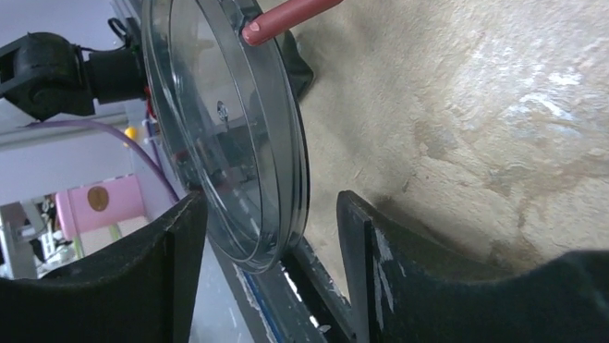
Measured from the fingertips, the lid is five centimetres away.
